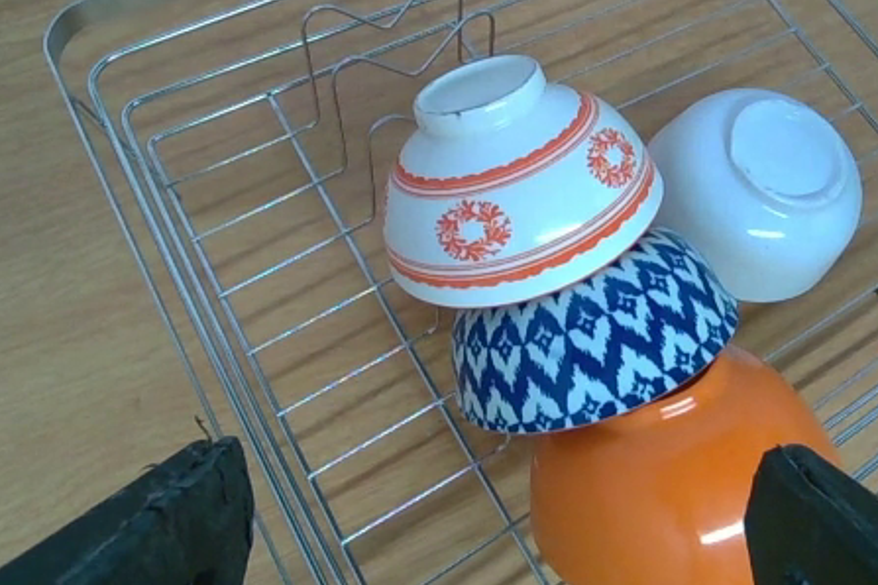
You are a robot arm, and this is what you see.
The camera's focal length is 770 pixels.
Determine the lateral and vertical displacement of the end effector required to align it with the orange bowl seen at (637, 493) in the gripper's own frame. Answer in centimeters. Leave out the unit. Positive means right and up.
[4.4, -11.7]
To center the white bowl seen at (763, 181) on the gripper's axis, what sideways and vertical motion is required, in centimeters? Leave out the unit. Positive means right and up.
[11.8, -6.7]
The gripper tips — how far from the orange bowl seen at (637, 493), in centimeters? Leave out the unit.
16.8
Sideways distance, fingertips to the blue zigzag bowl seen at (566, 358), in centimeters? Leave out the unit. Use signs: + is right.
2.2
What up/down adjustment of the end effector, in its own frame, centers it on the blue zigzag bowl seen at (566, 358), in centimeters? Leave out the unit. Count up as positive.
-8.4
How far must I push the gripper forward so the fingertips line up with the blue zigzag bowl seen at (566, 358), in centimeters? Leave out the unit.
14.1
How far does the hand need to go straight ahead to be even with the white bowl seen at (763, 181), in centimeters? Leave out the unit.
25.1
